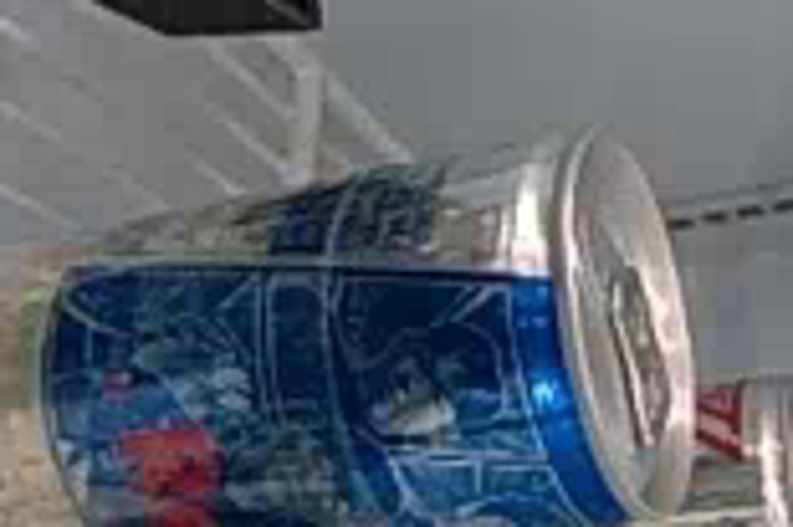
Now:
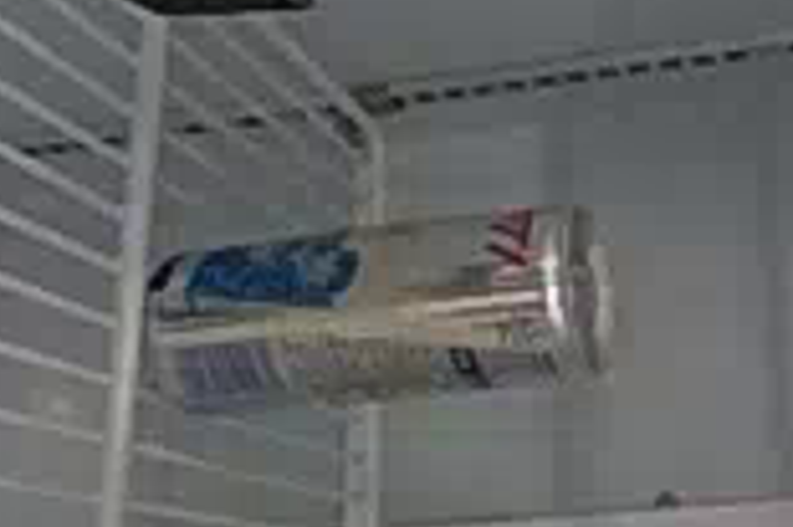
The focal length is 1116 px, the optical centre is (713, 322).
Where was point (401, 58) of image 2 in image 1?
hidden
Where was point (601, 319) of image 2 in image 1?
out of view
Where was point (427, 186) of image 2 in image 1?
hidden
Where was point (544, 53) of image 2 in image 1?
[715, 188]
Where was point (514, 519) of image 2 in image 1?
out of view
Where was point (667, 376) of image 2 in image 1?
out of view
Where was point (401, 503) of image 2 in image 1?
out of view
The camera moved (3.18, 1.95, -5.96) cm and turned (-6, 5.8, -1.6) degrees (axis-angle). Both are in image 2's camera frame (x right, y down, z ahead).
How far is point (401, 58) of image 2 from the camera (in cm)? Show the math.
Same point in image 1: hidden, so can't triangulate
Depth ≈ 47.4 cm
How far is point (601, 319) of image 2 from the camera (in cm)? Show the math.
Same point in image 1: out of view, so can't triangulate
Depth ≈ 33.7 cm
